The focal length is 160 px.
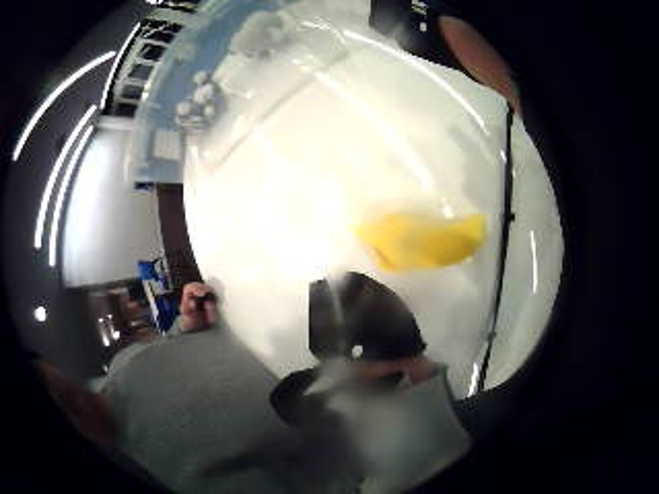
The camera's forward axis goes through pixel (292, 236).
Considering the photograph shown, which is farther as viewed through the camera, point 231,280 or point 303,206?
point 231,280

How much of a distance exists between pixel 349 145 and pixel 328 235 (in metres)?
0.108

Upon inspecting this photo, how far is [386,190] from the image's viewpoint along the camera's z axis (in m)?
0.145

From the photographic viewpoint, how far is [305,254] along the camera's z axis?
7.93 inches

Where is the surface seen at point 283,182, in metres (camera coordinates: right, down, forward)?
(-0.013, -0.075, 0.214)

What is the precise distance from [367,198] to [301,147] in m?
0.110

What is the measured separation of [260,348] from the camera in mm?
268

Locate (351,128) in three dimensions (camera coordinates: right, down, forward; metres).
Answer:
(0.068, -0.126, 0.156)

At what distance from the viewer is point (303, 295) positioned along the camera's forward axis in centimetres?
20.4

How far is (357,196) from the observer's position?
0.162m

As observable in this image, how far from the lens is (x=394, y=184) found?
140mm

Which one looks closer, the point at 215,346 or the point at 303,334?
the point at 303,334

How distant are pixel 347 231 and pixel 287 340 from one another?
0.643 feet

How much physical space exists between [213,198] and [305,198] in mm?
222

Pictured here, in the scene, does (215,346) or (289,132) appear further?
(215,346)

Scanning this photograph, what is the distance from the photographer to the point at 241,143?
257mm

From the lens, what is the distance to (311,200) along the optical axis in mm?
192

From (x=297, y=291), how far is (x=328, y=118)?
0.231m

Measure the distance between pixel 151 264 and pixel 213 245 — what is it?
103.93 inches

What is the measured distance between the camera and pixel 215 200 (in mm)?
310

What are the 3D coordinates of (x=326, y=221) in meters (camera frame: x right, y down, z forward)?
(0.040, -0.018, 0.184)
